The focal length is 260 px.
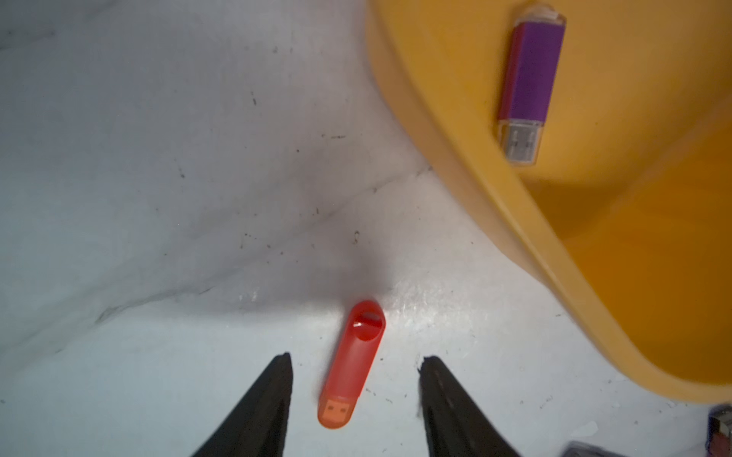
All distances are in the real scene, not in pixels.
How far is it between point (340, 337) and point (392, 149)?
0.085 m

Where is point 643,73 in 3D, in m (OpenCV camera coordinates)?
(0.115, -0.058, 0.104)

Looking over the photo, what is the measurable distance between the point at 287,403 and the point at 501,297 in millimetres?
106

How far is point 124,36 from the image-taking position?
0.289 ft

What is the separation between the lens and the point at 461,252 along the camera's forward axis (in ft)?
0.393

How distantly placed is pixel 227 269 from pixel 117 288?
0.045 m

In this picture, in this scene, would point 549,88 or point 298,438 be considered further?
point 298,438

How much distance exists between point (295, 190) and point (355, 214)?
0.027 meters

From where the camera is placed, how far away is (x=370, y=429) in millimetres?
138

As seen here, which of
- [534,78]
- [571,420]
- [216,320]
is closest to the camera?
[534,78]

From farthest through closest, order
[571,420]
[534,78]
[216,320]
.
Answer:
[571,420], [216,320], [534,78]

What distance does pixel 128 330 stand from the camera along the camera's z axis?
0.111 m

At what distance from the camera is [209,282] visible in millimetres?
110

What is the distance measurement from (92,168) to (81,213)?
1.8 centimetres

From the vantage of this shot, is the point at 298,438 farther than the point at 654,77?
Yes

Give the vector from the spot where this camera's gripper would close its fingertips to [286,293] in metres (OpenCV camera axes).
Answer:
(-0.034, -0.022, 0.020)

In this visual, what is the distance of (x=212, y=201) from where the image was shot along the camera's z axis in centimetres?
10.3

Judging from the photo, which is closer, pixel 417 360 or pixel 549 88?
pixel 549 88

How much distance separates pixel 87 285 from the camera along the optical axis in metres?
0.105

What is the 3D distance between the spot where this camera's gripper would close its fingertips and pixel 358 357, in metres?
0.023

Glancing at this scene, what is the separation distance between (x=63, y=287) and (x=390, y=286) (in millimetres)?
137

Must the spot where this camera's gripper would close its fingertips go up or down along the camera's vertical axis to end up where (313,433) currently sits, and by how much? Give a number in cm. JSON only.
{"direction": "down", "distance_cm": 5.2}

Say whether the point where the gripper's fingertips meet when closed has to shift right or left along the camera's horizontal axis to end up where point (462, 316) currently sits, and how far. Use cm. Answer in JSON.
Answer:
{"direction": "right", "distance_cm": 5.0}

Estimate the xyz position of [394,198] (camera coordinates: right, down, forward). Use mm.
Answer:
(14, -11, 111)

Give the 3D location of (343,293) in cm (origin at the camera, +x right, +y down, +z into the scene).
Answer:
(-0.8, 2.9, 11.8)

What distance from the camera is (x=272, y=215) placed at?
0.107 metres

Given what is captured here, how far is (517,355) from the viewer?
0.136 meters
